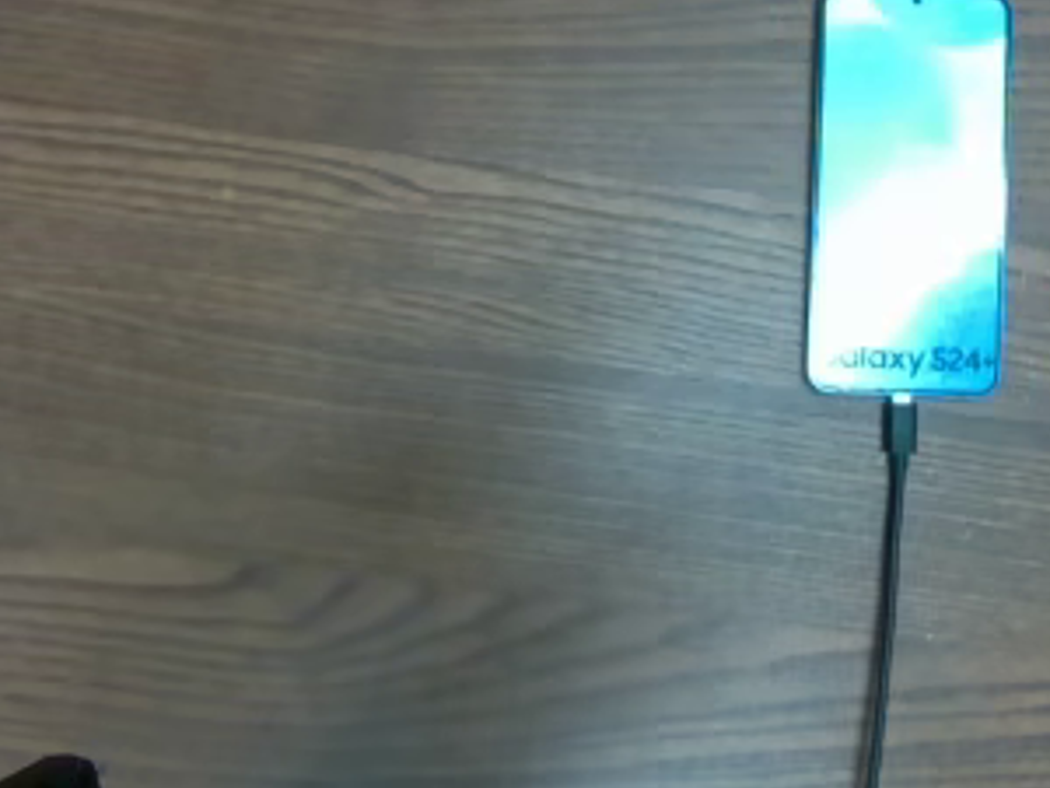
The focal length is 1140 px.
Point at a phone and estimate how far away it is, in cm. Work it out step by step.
Pixel: (911, 64)
Edge pixels: (815, 188), (1007, 196)
Apparent span = sqrt((1007 - 815)^2 + (196 - 188)^2) = 192 px
Actual span ≈ 7.5 cm
Depth = focal length * actual span / apparent span = 1140 * 7.5 / 192 = 44.5 cm
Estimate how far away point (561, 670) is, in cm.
43.9
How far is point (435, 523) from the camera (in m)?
0.436
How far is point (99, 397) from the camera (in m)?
0.427
